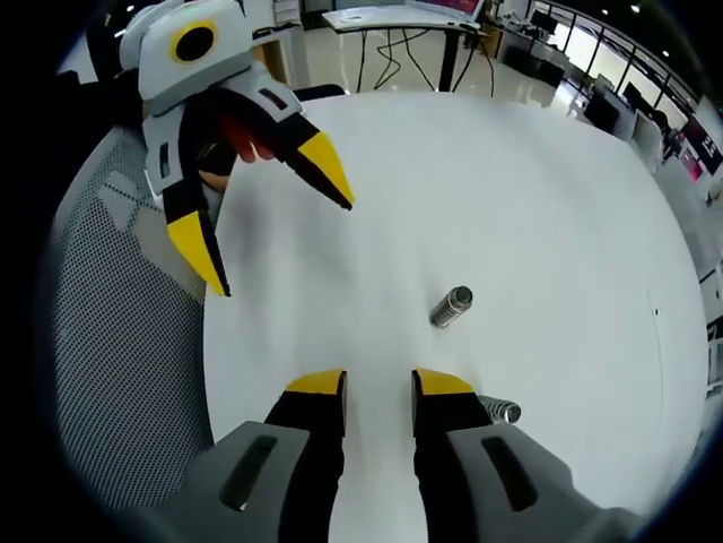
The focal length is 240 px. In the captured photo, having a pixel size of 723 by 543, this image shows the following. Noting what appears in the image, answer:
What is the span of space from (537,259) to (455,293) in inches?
5.53

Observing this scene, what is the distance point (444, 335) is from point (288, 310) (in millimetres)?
126

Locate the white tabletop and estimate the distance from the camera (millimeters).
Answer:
(542,204), 232 millimeters

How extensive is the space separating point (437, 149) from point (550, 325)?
0.238 metres

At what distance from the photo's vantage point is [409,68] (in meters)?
1.409

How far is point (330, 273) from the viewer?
0.657 ft

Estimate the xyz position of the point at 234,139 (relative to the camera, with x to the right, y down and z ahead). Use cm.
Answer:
(-10.8, -10.2, 14.8)

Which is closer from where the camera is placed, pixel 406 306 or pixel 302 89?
pixel 406 306

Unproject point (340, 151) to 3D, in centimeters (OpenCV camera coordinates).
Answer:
(-3.7, -14.5, 27.0)

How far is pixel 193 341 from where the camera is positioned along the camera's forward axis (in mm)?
191

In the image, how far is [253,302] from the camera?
7.50 inches

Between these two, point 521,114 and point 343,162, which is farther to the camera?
point 521,114

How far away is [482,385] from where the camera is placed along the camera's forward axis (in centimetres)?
15.5

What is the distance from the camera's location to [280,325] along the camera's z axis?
0.596 ft

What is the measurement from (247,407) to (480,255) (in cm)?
24.1

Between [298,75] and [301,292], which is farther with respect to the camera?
[298,75]

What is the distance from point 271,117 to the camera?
0.380 feet

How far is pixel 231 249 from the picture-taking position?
0.707 ft
